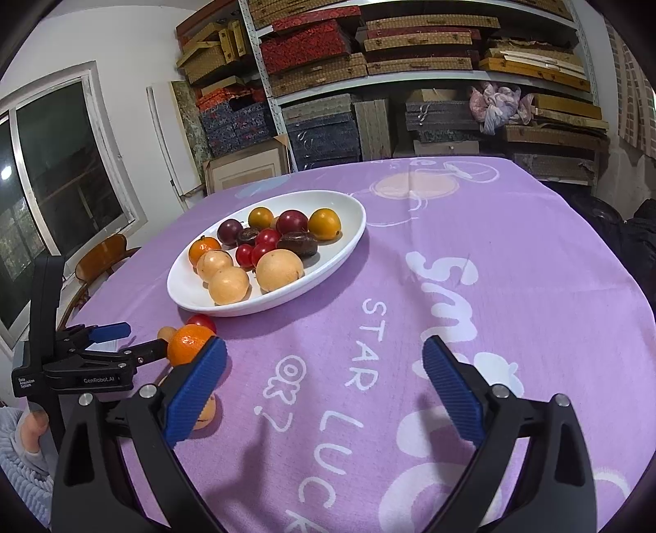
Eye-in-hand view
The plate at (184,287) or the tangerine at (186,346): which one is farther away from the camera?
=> the plate
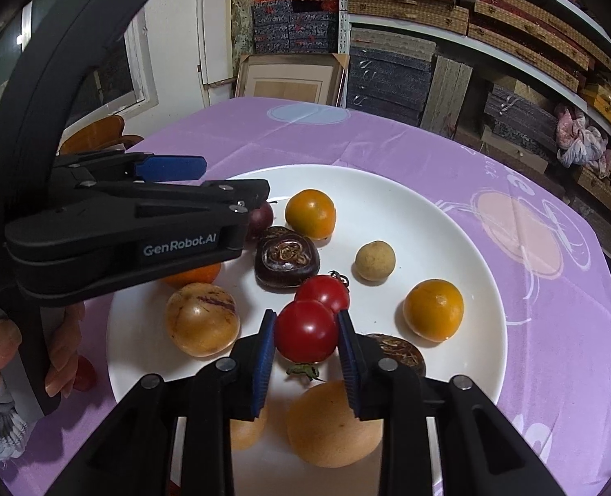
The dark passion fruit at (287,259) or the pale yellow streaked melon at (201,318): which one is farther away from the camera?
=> the dark passion fruit
